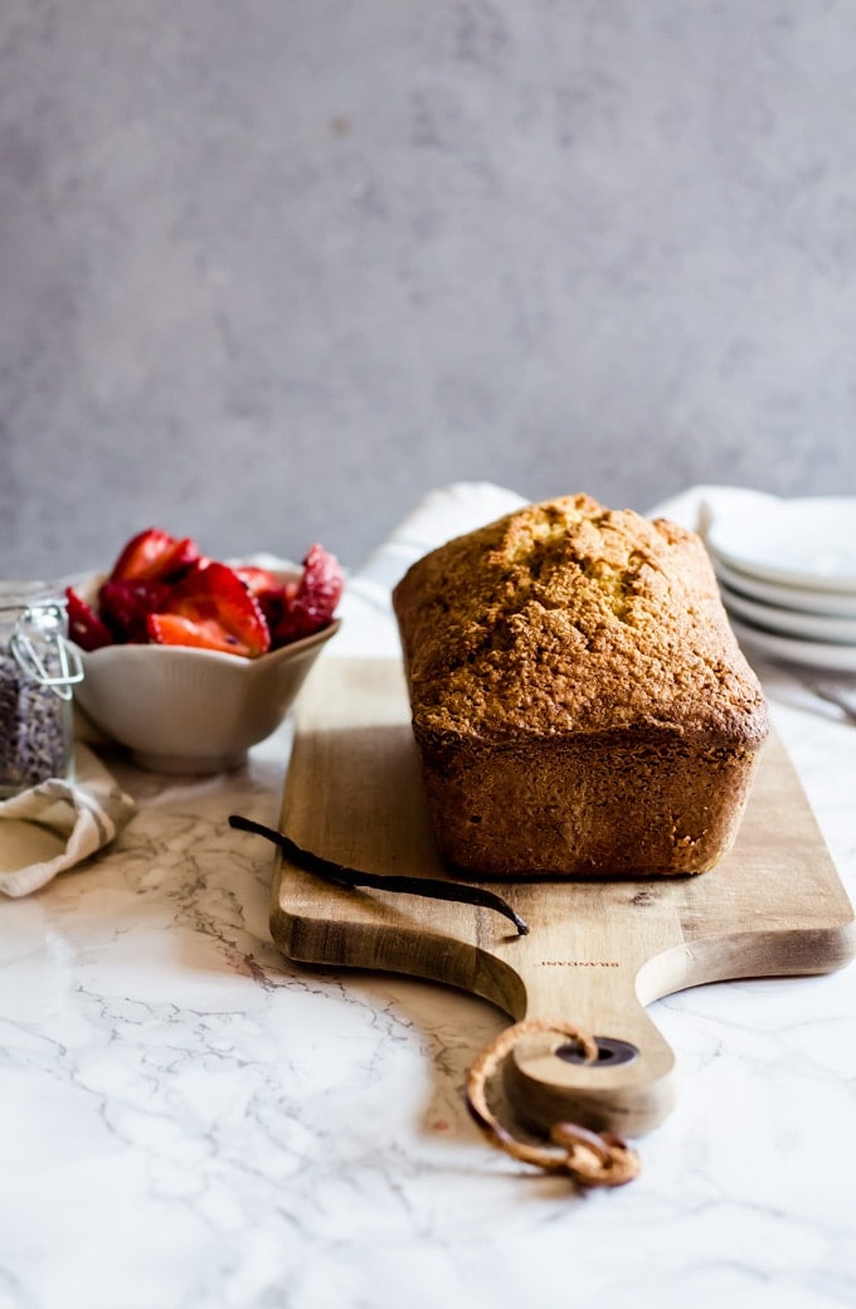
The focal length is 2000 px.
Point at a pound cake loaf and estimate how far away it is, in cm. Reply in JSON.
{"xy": [579, 696], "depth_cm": 65.2}
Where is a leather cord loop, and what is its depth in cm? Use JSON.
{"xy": [563, 1135], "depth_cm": 55.2}
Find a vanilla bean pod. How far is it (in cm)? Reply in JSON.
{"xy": [382, 880], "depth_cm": 65.0}
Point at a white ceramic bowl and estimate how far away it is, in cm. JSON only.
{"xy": [193, 700], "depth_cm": 74.6}
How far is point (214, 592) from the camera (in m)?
0.75
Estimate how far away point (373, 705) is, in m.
0.81
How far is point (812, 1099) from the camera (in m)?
0.59
